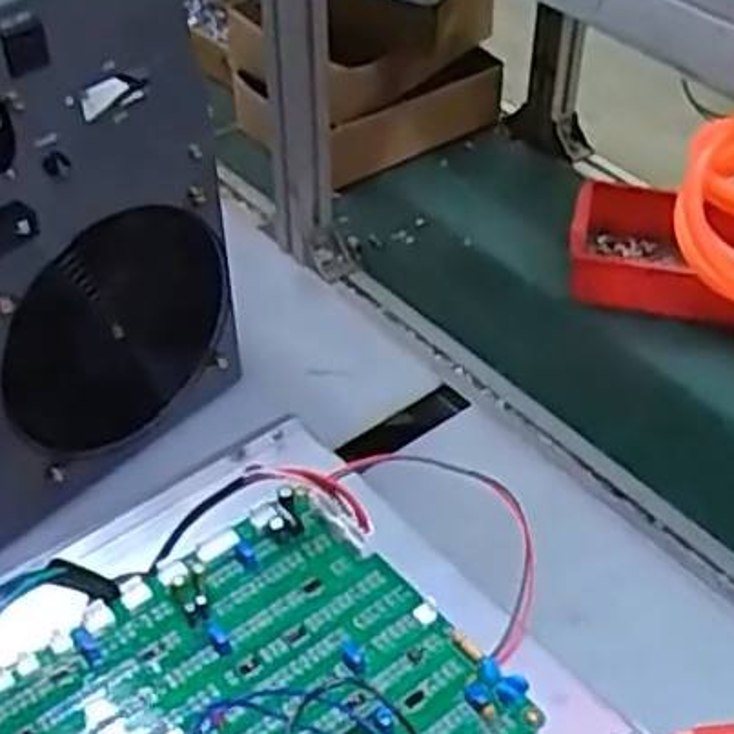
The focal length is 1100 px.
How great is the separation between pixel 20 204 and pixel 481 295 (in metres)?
0.495

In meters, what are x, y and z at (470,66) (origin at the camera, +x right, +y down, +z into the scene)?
(0.111, -0.319, 1.176)

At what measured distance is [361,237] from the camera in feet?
3.506

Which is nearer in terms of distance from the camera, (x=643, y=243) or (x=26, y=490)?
(x=26, y=490)

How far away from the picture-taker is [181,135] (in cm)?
75.4

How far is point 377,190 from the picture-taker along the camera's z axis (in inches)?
44.75

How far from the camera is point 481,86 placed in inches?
45.98

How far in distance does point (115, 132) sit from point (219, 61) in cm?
55.5

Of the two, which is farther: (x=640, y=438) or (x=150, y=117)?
(x=640, y=438)

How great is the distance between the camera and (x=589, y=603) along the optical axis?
29.91 inches

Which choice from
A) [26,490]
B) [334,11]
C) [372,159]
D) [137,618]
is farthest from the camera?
[372,159]

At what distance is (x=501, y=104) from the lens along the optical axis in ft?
3.982

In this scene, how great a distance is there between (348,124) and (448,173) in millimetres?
128

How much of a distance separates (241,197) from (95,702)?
0.743 m

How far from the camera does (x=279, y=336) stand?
94.6cm

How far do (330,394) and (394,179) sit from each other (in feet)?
1.012

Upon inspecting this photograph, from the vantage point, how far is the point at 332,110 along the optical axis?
106.0cm

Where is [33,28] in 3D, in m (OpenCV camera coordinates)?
(-0.182, -0.186, 0.620)

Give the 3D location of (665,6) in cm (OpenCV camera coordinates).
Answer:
(17.9, -21.6, 65.7)

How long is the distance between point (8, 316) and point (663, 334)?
1.855 ft

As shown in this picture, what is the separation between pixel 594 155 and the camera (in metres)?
1.179

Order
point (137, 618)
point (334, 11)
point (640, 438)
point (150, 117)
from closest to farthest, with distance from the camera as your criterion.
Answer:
point (137, 618), point (150, 117), point (640, 438), point (334, 11)

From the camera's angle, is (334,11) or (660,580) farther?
(334,11)
